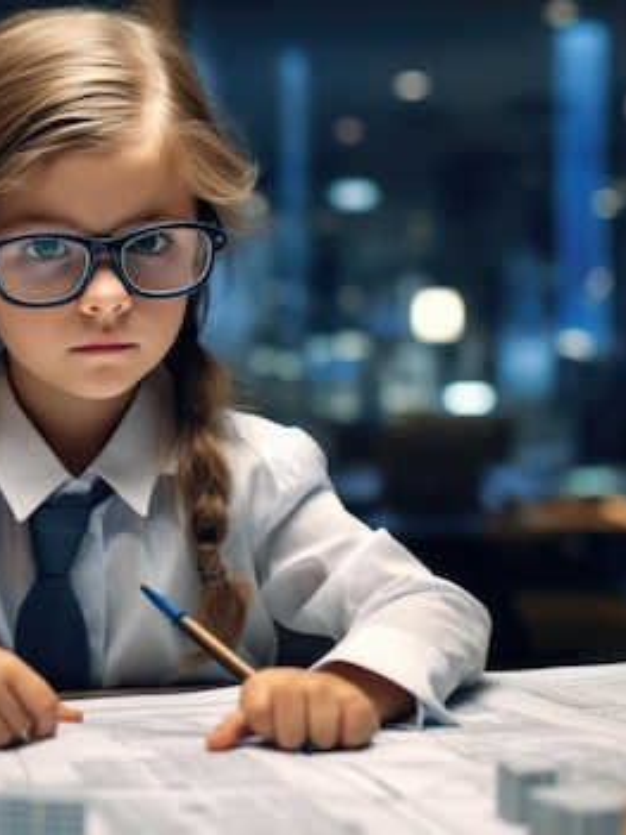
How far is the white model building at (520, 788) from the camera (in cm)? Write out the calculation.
Edge pixels: (520, 757), (520, 824)
Actual size ≈ 2.9 cm
Size in the image = 824 - 757 = 67 px
Focal length ≈ 1410 px
Distance = focal length * actual size / size in the image = 1410 * 2.9 / 67 = 61.0 cm
